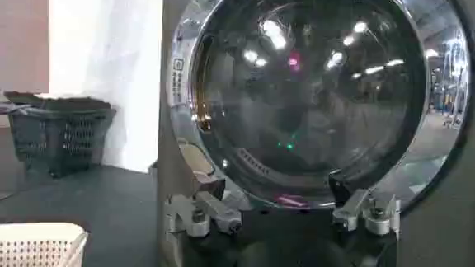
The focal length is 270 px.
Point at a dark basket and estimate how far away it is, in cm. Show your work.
Position in the image: (57, 133)
Edge pixels: (55, 177), (61, 98)
Size in pixels = √((61 − 55)² + (177 − 98)²) = 79 px
True size ≈ 44.2 cm
Depth = focal length × true size ÷ size in pixels = 270 × 44.2 ÷ 79 = 151.1 cm
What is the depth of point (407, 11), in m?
0.45
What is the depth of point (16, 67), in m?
1.79
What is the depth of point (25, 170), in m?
1.57
